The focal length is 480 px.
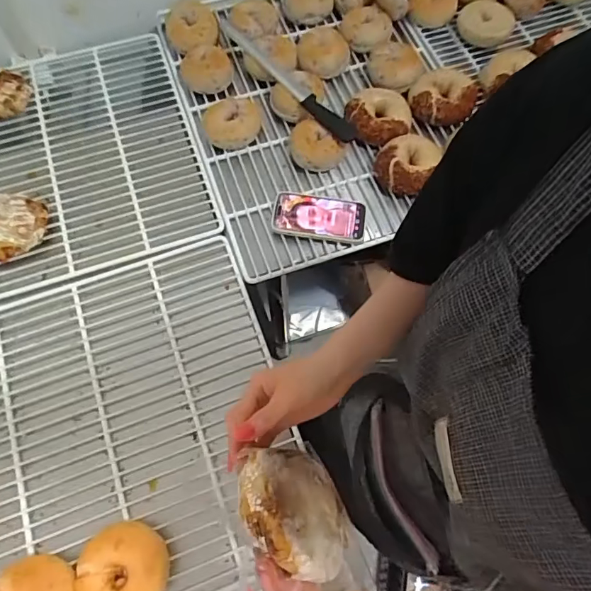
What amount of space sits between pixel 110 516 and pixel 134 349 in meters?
0.223

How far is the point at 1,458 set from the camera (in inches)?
24.85

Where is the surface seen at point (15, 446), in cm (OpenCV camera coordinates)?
(-37.4, 20.2, 63.7)

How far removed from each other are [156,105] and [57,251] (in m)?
0.314

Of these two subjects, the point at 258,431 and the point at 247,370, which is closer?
the point at 258,431

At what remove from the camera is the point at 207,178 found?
2.604 ft

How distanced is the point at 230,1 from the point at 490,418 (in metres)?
0.880

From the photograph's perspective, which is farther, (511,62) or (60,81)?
(60,81)

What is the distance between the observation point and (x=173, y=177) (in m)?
0.797

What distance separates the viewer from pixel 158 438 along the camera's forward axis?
2.129 ft

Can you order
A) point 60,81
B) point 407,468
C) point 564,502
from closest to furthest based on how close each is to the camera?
point 564,502, point 407,468, point 60,81

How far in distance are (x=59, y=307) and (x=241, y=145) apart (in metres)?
0.387

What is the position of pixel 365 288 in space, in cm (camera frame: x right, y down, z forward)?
(18.2, -1.9, 124.5)

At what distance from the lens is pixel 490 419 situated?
30.9 cm

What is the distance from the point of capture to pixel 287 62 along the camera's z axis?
0.826 meters

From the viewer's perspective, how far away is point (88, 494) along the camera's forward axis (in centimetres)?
62.0

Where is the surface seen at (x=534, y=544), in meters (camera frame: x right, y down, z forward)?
(0.142, 0.148, 0.283)

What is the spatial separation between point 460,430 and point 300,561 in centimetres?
14.9

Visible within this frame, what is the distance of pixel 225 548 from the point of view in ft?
1.964

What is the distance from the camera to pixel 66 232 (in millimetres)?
753

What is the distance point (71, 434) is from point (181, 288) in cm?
25.2

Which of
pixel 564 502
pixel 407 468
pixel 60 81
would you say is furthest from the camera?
pixel 60 81

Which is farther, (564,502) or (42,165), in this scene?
(42,165)
